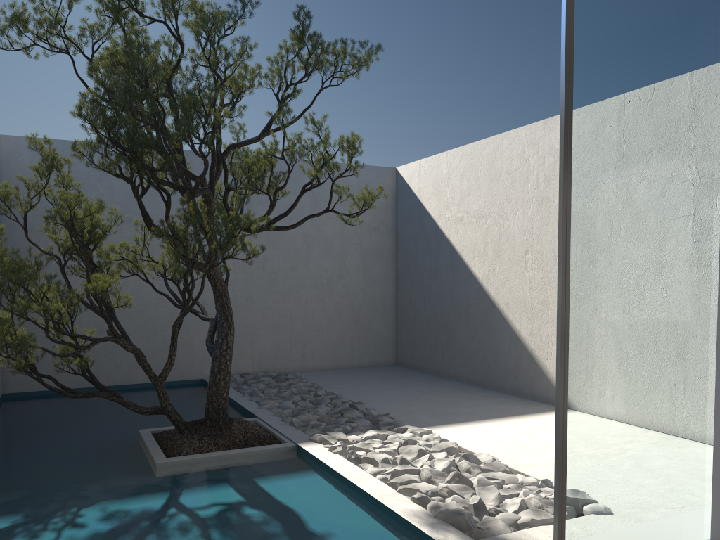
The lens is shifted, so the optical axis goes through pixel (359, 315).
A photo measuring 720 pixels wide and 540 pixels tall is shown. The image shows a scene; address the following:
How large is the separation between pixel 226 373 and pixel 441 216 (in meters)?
3.94

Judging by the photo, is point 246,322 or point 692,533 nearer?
point 692,533

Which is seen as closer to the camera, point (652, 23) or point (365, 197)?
point (652, 23)

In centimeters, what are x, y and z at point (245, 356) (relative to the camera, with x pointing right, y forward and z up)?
(-144, 784, -53)

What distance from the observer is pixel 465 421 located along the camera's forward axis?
210 inches

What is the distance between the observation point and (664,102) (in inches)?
99.8

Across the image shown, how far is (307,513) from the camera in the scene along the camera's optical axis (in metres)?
3.40

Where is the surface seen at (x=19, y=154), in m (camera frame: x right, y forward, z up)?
(-3.64, 6.64, 1.72)

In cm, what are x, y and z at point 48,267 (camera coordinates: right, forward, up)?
(-342, 682, 52)

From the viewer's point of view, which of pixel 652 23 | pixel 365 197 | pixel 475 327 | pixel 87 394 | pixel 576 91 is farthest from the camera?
pixel 475 327

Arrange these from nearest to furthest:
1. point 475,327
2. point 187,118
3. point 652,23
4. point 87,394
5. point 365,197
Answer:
point 652,23
point 187,118
point 365,197
point 87,394
point 475,327

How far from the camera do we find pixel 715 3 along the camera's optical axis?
8.65 feet

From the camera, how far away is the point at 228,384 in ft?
15.4

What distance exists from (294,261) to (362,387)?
6.74 ft

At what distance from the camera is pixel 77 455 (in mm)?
4514

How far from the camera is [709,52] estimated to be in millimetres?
2636

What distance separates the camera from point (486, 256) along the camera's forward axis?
6.87 m

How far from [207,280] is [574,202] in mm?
5871

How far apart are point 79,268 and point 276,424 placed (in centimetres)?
199

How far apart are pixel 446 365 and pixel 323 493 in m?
4.18

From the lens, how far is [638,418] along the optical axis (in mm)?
2565

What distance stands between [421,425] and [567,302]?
9.88 ft

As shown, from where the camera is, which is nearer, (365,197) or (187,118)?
(187,118)
